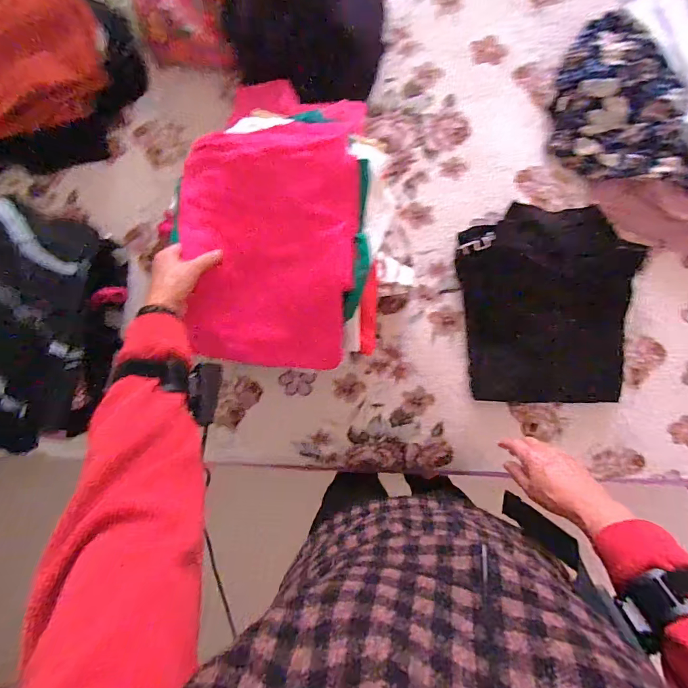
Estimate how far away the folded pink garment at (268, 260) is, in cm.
51.7
